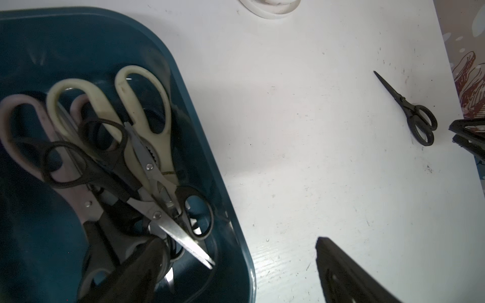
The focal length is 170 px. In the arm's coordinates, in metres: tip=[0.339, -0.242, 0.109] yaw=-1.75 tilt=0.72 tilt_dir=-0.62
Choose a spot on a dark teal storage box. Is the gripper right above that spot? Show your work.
Dark teal storage box: pixel (230, 209)
Going straight down, the gripper lands at: (217, 221)
Error right in the picture: about 0.004 m
Error up in the picture: about 0.013 m
Picture right, in the arm's axes = (cos(yaw), sin(yaw)) = (cos(-1.75), sin(-1.75)) = (-0.178, -0.984)
Picture up, in the arm's axes = (-sin(yaw), cos(yaw)) = (0.984, -0.178)
Move = error right * picture right + error up * picture up = 0.004 * (-0.178, -0.984) + 0.013 * (0.984, -0.178) = (0.012, -0.006) m
New position = tip + move = (0.339, -0.242) + (0.012, -0.006) = (0.351, -0.248) m
Length of the move = sqrt(0.012^2 + (-0.006)^2) = 0.013 m
Lined up (within 0.02 m)? 0.013 < 0.02, so yes
